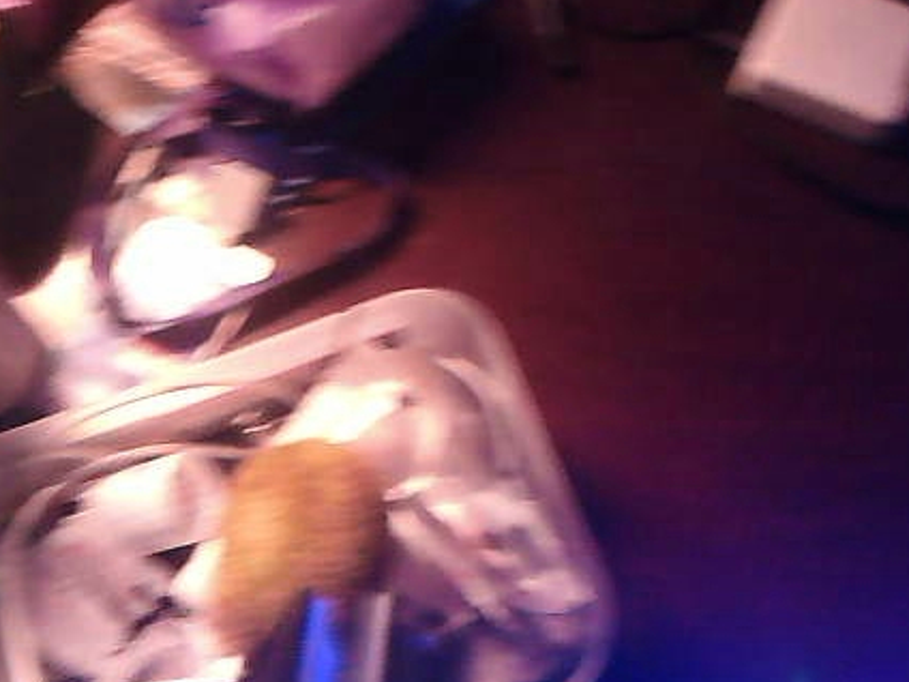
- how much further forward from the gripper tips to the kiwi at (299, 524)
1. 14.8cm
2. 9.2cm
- 1
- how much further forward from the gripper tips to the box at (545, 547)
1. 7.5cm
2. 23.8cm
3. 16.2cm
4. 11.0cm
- 3
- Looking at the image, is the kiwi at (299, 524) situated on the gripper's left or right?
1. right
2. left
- 2
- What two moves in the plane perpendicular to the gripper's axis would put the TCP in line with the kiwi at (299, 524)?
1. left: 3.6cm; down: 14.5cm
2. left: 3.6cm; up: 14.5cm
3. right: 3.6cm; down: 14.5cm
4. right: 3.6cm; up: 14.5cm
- 1
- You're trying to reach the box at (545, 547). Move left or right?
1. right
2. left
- 1
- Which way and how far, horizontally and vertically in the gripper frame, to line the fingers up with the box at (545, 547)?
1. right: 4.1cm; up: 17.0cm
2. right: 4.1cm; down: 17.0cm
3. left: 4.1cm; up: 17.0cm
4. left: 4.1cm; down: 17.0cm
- 2
